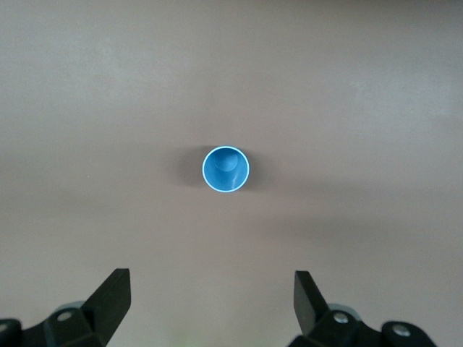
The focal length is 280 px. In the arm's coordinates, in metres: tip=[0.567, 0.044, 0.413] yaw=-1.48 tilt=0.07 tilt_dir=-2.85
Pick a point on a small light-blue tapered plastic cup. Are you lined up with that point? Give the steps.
Small light-blue tapered plastic cup: pixel (226, 165)
Going straight down, the gripper lands at: (223, 166)
Offset right in the image ≈ 0.006 m
Offset up in the image ≈ 0.001 m
Image right, in the arm's axes = (cos(yaw), sin(yaw)) = (cos(-1.48), sin(-1.48)) = (0.091, -0.996)
Image up, in the arm's axes = (-sin(yaw), cos(yaw)) = (0.996, 0.091)
Move = offset right · image right + offset up · image up = 0.006 · (0.091, -0.996) + 0.001 · (0.996, 0.091) = (0.002, -0.006) m
Goal = tip + move = (0.567, 0.044) + (0.002, -0.006) = (0.569, 0.038) m
Length of the move = √(0.002² + (-0.006)²) = 0.006 m
Lined up (within 0.02 m)? 0.006 < 0.02, so yes
